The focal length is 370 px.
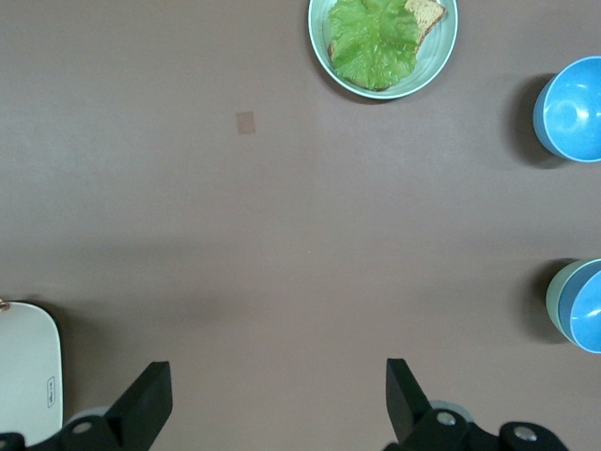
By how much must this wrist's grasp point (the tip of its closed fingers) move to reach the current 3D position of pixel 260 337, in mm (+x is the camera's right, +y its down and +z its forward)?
(-53, 98, 376)

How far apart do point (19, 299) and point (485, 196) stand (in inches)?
27.14

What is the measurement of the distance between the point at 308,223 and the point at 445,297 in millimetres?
237

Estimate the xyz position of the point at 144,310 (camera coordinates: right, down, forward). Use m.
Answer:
(-0.231, 0.117, 0.525)

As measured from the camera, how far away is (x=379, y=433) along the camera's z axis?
569mm

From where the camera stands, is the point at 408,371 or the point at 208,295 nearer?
the point at 408,371

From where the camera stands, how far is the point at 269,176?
1.682 ft

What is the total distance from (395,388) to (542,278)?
53.8cm

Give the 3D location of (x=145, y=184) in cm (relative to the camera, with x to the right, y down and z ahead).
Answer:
(-22.0, -6.2, 50.4)

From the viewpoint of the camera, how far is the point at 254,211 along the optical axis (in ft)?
1.697

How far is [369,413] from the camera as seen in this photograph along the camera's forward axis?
564mm

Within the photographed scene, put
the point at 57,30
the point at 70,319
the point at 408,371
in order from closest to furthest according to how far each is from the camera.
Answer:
1. the point at 408,371
2. the point at 57,30
3. the point at 70,319

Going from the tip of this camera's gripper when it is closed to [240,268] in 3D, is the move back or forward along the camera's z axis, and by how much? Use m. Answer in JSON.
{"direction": "forward", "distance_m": 0.362}

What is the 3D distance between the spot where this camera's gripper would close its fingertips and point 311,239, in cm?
36.6

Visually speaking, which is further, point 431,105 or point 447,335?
point 447,335

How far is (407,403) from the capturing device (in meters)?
0.117

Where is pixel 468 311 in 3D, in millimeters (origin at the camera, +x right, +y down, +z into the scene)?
(251, 125, 552)

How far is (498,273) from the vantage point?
548 millimetres

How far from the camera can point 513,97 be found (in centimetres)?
51.7

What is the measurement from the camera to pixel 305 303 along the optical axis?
537 millimetres

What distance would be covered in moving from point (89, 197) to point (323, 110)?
34.7 centimetres

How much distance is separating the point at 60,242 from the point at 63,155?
0.398 feet

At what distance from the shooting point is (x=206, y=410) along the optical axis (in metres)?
0.549

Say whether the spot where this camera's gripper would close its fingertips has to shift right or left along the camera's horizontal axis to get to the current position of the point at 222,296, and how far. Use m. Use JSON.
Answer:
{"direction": "left", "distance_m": 0.108}

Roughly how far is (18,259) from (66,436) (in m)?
0.527

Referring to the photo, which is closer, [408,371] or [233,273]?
[408,371]

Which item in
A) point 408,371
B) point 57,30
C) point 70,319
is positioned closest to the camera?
point 408,371
